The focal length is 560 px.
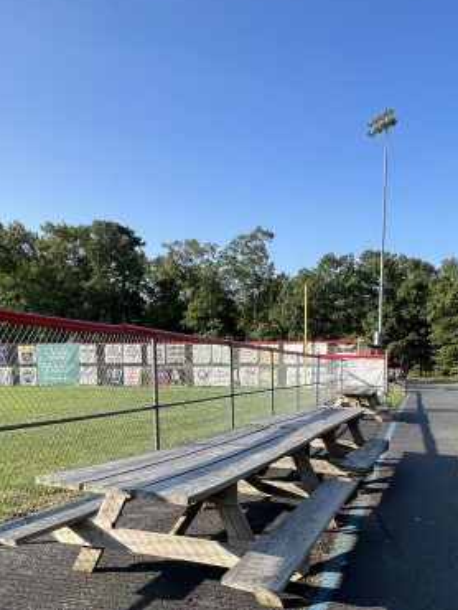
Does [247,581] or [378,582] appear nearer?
[247,581]

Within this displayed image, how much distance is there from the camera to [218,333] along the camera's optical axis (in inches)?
2772

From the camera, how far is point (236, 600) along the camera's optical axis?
3.36m

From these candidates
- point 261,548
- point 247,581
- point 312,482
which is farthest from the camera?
point 312,482

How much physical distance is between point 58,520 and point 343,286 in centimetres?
7896

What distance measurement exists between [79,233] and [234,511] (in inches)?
2776

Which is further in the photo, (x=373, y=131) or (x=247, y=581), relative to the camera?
(x=373, y=131)

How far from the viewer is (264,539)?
136 inches

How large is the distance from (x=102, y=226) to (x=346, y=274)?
3355cm

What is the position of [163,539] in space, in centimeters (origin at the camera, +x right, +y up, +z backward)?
(-41, -147, -332)

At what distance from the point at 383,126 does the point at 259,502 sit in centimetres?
3085

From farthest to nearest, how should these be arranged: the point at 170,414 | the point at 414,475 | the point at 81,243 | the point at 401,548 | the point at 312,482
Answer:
1. the point at 81,243
2. the point at 170,414
3. the point at 414,475
4. the point at 312,482
5. the point at 401,548

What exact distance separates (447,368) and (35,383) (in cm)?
6621

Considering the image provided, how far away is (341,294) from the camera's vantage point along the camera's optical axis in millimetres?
80437

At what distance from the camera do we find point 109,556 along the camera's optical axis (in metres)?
4.18

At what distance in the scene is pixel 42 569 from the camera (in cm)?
390

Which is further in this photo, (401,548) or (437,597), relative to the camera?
(401,548)

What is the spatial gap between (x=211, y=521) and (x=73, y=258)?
226 feet

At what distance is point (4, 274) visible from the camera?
62.7m

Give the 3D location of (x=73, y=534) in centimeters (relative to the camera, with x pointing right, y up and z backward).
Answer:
(-104, -153, -355)

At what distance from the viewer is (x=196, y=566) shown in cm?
396

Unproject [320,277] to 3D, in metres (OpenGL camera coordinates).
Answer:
(12.76, 3.15, -79.92)

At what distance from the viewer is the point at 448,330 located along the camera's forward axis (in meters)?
67.4
